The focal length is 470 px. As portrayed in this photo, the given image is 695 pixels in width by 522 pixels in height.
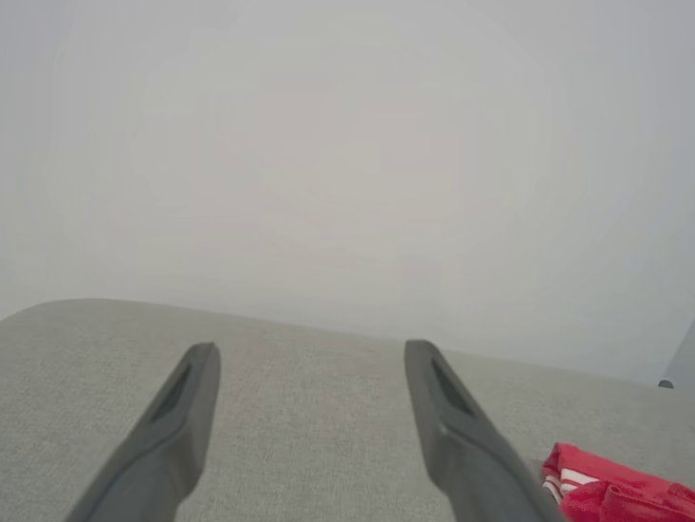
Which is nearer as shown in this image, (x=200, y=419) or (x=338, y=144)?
(x=200, y=419)

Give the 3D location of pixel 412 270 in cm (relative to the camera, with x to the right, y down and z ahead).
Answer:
(10.0, 1.7, 72.9)

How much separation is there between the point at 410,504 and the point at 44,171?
2.290ft

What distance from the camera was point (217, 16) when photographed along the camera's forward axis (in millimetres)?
605

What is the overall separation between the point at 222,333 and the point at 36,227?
454 mm

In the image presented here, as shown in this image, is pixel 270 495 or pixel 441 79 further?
pixel 441 79

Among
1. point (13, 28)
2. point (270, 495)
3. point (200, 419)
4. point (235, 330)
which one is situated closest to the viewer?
point (200, 419)

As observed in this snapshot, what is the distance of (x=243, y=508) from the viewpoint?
0.886ft

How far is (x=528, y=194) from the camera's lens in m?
0.688

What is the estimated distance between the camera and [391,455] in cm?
33.2

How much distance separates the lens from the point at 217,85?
63.5 cm

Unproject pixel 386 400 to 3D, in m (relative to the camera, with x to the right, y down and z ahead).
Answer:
(0.033, 0.120, 0.395)

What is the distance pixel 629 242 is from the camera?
710 millimetres

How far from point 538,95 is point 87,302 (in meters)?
0.630

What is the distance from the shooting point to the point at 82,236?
2.348 feet

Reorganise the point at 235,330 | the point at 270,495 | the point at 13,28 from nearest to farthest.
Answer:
the point at 270,495, the point at 235,330, the point at 13,28

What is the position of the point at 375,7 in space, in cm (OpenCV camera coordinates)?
(3.5, -32.0, 60.2)

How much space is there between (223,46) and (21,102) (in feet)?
1.020

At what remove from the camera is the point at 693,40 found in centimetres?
61.8

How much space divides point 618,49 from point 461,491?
70.9 cm

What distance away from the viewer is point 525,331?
76.0 centimetres

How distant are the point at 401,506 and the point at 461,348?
50.4cm
